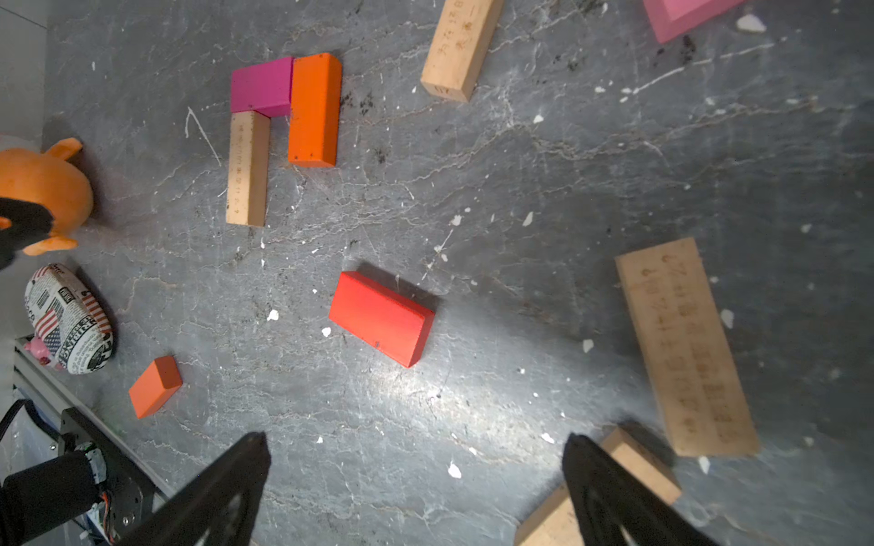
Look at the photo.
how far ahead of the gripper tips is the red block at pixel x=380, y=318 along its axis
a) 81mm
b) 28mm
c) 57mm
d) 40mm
a

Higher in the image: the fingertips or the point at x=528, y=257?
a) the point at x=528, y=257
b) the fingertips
a

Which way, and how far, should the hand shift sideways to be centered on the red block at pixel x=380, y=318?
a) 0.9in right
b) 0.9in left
b

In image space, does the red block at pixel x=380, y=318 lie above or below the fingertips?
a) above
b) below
a

